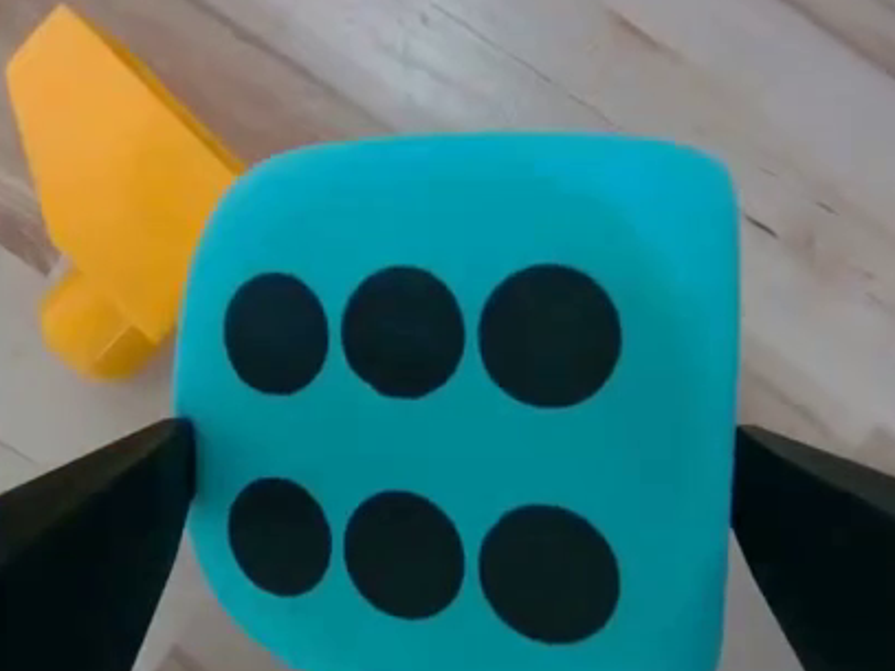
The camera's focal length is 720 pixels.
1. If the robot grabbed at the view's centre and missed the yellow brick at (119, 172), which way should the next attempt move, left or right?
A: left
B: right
A
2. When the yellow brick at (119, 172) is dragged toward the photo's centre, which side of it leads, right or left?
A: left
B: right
B
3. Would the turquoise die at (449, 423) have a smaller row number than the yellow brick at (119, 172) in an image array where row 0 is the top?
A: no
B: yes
A
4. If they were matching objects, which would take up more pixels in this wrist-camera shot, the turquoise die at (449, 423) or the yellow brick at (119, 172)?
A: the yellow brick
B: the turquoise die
B
